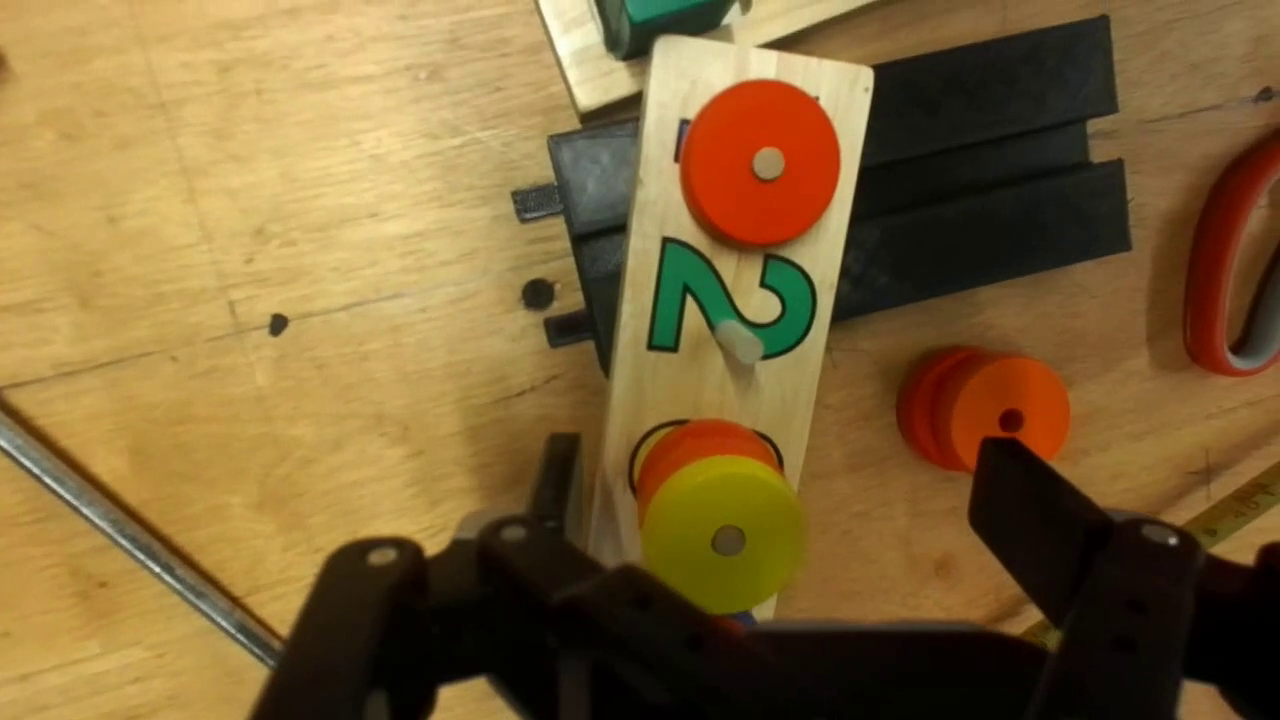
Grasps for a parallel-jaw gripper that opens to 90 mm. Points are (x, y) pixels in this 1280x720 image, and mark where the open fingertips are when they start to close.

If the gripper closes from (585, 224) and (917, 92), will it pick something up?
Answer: Yes

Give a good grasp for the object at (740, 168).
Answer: [[630, 196], [877, 134]]

